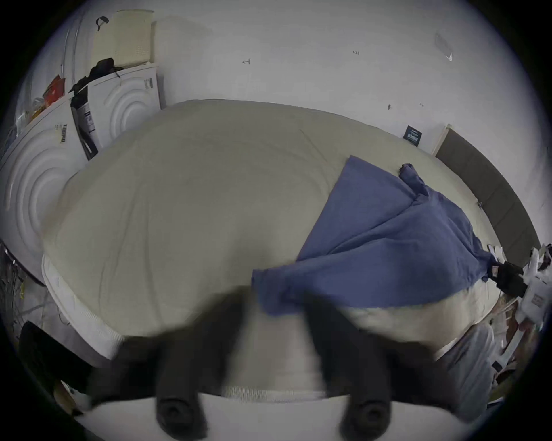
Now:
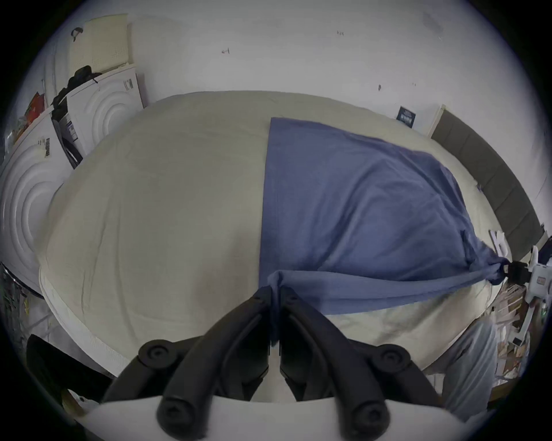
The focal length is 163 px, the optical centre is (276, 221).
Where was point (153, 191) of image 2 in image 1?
[185, 190]
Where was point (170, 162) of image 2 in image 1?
[200, 165]
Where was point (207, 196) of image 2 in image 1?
[241, 200]
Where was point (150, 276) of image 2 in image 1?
[185, 270]
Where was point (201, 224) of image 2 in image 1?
[237, 225]
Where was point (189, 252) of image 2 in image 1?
[227, 249]
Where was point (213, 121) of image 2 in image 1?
[237, 130]
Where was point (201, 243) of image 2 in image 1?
[239, 242]
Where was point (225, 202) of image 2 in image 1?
[259, 207]
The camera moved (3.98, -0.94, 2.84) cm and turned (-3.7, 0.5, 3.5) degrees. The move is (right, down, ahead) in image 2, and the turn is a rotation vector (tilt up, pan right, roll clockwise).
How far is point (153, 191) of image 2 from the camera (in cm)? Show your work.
Match in image 1: (185, 190)
Lens distortion: too large to triangulate
Depth ≈ 21.6 cm
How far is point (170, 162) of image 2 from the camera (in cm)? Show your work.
Match in image 1: (200, 165)
Lens distortion: too large to triangulate
Depth ≈ 25.9 cm
